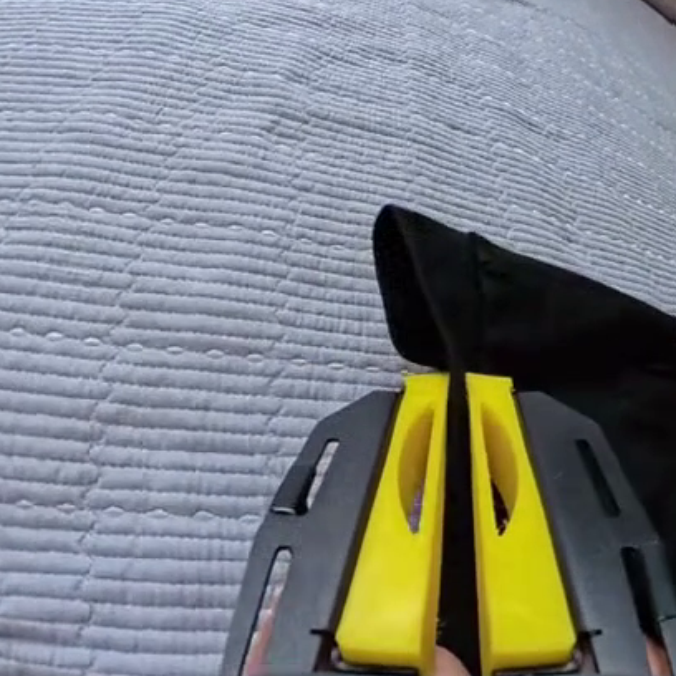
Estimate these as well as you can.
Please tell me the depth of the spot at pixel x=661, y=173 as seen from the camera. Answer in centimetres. about 48.5 cm
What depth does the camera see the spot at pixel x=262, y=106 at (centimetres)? about 32.7 cm
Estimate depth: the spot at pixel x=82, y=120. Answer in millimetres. about 284 mm
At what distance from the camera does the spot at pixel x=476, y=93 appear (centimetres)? about 42.4 cm
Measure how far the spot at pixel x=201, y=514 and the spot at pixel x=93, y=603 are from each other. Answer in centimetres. about 6.3 cm
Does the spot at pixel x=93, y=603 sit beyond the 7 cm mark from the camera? yes
